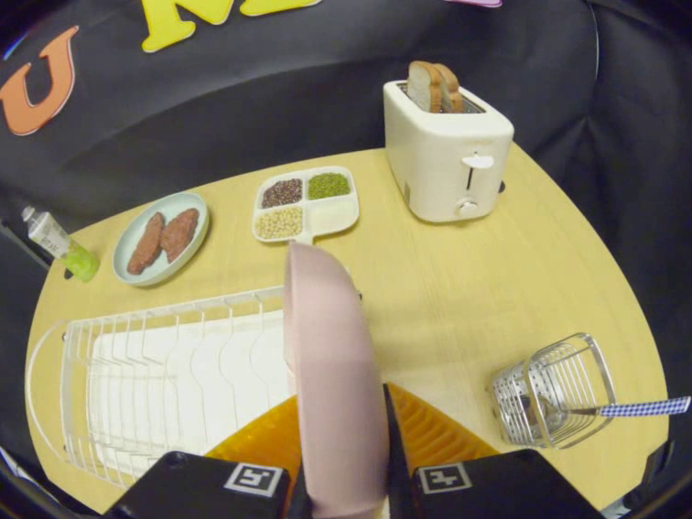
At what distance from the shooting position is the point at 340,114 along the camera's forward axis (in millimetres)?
541

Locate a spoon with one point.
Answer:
[629, 408]

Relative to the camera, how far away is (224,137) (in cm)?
52.9

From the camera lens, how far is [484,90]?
0.51m

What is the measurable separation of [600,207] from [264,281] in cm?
92.4

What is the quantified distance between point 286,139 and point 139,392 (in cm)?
58.8

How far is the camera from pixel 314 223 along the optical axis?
0.43 metres

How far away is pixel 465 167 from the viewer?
0.30 meters

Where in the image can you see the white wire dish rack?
[162, 386]

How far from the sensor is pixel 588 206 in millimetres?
673

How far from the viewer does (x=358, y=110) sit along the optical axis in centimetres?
53.6

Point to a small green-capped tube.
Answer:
(61, 244)

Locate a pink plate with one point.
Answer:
(331, 377)

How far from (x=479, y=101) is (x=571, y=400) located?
443mm

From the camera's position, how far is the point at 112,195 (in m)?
0.55

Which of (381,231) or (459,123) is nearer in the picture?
(459,123)

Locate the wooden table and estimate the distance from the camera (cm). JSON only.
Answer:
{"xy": [491, 286], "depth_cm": 33.4}

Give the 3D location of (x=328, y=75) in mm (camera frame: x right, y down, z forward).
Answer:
(-37, -408, 459)

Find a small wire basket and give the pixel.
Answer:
[554,391]

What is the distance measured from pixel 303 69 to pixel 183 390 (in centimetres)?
62.4

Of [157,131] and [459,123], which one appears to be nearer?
[459,123]

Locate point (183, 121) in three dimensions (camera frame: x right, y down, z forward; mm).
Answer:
(-332, -329, 469)

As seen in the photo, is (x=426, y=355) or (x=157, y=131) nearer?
(x=426, y=355)
